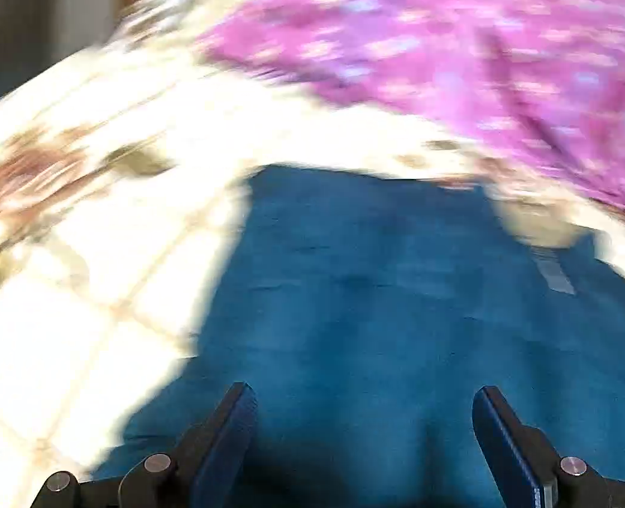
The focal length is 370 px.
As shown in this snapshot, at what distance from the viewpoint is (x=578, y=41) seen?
0.613 m

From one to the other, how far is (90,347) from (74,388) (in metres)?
0.028

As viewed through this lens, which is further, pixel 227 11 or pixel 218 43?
pixel 227 11

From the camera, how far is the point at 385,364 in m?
0.177

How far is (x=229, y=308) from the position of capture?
0.596ft

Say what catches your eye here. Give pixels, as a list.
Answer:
- bed [7, 298]

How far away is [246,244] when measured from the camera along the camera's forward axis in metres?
0.213

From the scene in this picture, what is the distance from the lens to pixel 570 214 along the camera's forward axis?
49.2 centimetres

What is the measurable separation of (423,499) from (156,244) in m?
0.237

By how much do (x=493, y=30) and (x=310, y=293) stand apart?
831 mm

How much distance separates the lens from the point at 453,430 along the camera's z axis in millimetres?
157

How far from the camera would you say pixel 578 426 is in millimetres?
156

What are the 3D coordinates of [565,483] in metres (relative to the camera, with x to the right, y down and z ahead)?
(0.052, 0.047, 0.053)

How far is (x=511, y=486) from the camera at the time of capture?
6.4 cm

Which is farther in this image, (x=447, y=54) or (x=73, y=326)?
(x=447, y=54)

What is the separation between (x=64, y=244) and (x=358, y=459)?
0.252 metres

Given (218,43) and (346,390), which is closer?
(346,390)

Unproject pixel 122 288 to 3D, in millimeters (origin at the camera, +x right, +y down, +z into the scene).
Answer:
(-127, 19, 222)
